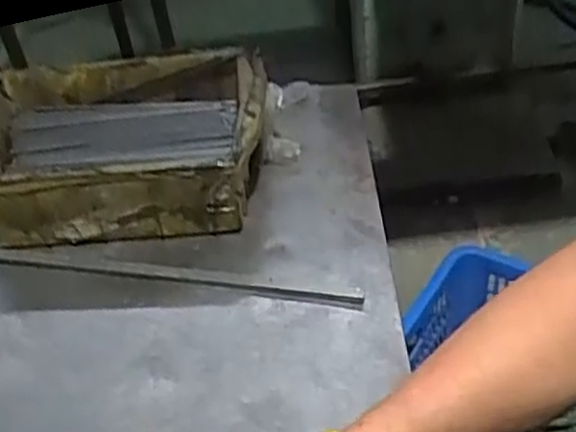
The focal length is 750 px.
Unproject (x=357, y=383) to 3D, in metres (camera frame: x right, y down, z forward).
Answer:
(0.046, 0.110, 0.492)

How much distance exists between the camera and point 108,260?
58.6 centimetres

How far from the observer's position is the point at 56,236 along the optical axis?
601 mm

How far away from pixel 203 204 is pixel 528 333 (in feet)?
0.91

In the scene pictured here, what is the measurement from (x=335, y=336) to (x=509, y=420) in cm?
15.3

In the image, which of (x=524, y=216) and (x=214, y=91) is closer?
(x=214, y=91)

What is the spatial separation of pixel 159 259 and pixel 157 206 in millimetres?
41

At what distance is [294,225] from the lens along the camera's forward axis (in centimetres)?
60.2

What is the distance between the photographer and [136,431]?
480 mm

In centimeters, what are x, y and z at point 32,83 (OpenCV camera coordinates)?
(-23.6, -12.3, 69.2)

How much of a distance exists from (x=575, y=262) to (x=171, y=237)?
12.67 inches

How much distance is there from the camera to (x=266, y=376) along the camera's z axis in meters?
0.50

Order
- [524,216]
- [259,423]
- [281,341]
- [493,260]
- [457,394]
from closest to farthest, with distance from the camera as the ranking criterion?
[457,394] → [259,423] → [281,341] → [493,260] → [524,216]

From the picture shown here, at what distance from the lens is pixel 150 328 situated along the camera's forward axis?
21.22 inches

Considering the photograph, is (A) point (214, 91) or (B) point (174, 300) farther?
(A) point (214, 91)

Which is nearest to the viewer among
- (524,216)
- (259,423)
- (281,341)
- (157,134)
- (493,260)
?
(259,423)

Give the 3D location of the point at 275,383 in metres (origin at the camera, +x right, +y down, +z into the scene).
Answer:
(-0.009, 0.111, 0.494)

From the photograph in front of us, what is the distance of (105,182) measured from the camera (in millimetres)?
563

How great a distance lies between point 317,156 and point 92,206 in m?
0.20

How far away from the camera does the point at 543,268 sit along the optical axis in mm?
416

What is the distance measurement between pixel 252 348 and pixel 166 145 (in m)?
0.21

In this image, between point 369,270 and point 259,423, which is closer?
point 259,423

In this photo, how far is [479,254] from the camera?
111.1 cm
